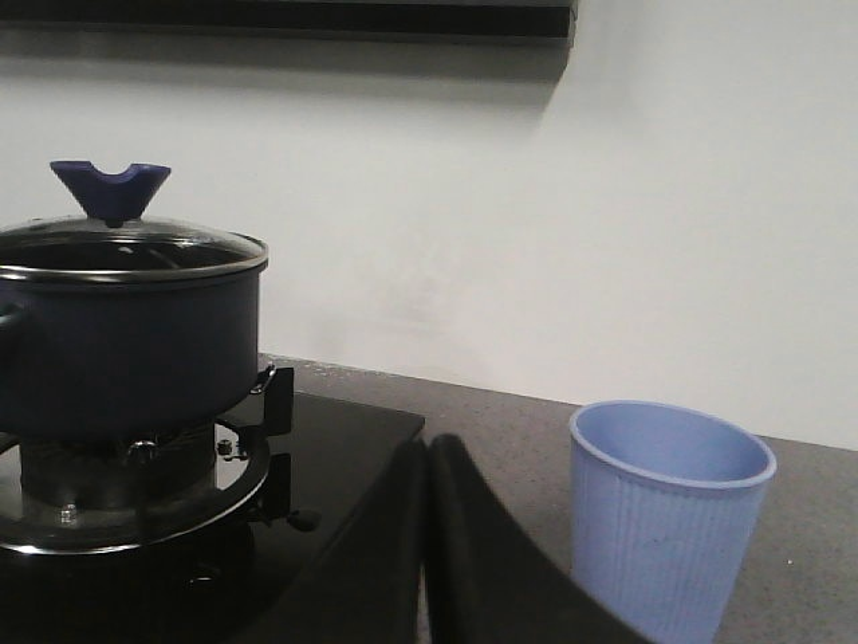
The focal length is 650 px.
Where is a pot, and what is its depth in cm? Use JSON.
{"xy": [129, 314], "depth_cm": 31.1}
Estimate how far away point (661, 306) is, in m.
0.57
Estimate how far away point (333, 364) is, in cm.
64.9
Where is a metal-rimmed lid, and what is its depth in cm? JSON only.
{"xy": [109, 244], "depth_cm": 37.4}
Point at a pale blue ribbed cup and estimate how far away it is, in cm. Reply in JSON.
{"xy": [668, 479], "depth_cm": 24.2}
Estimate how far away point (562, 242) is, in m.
0.58
